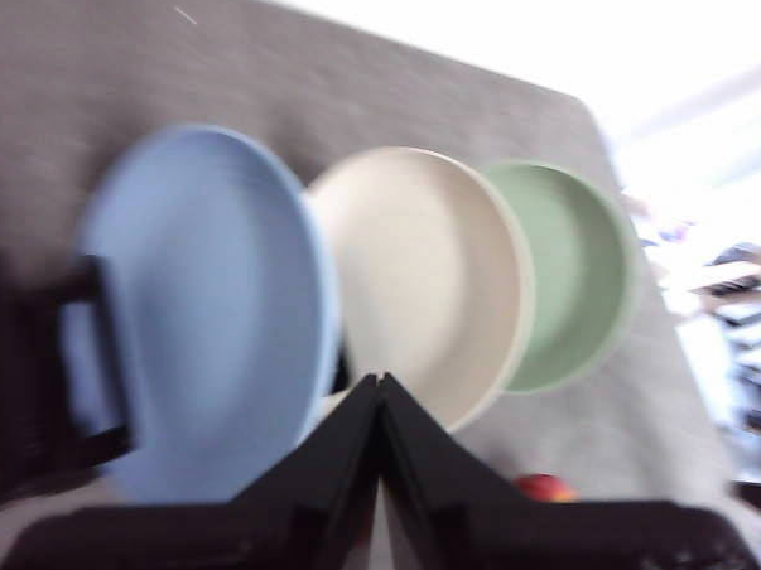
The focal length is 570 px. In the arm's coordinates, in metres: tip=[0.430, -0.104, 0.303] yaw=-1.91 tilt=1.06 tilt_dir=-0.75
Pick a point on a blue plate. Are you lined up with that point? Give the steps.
Blue plate: pixel (206, 307)
Spot straight below the gripper: (81, 559)
Offset right in the image ≈ 0.011 m
Offset up in the image ≈ 0.115 m
Image right, in the arm's axes = (cos(yaw), sin(yaw)) = (cos(-1.91), sin(-1.91)) = (-0.333, -0.943)
Image up, in the arm's axes = (-sin(yaw), cos(yaw)) = (0.943, -0.333)
Move = offset right · image right + offset up · image up = 0.011 · (-0.333, -0.943) + 0.115 · (0.943, -0.333) = (0.105, -0.049) m
Goal = tip + move = (0.430, -0.104) + (0.105, -0.049) = (0.535, -0.153) m
Length of the move = √(0.105² + (-0.049)²) = 0.116 m
Lined up (within 0.02 m)? 0.116 ≥ 0.02, so no
